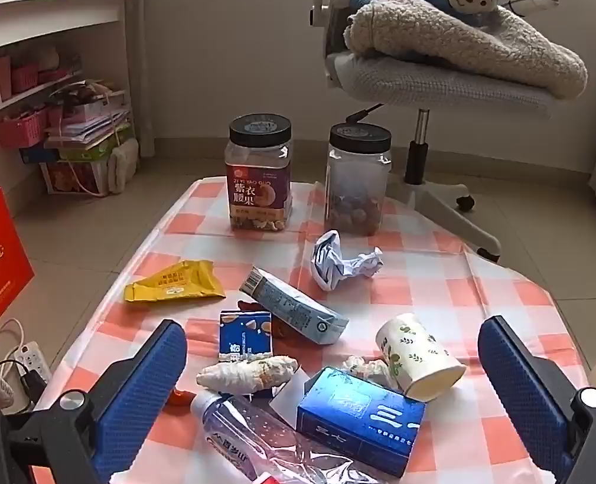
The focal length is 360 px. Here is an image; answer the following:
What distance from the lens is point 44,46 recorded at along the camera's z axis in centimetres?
95.2

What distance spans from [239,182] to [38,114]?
3.450ft

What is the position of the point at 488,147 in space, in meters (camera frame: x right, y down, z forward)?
(0.802, -0.398, 1.350)

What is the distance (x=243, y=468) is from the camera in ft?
0.815

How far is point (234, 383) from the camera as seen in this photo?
30.8 centimetres

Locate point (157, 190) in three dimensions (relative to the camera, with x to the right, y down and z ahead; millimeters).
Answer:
(-530, -185, 1288)

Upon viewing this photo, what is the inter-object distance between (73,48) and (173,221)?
1.176 metres

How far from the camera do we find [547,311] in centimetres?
42.4

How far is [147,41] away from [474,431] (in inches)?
62.32

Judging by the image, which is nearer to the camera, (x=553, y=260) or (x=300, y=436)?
(x=300, y=436)

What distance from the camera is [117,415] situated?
0.238ft

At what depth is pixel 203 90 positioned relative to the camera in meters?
1.352

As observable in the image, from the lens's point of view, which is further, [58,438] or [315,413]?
[315,413]

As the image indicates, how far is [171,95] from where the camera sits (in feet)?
4.487

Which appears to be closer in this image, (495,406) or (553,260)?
(495,406)

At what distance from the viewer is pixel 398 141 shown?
1403 millimetres

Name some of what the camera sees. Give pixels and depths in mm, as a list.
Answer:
- tissue wad [249, 372]: 316 mm
- tipped paper cup [420, 353]: 318 mm
- blue carton [360, 419]: 285 mm
- yellow packet [174, 284]: 475 mm
- small blue pack [246, 333]: 378 mm
- checked tablecloth [459, 470]: 267 mm

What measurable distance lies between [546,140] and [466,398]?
1.444 metres
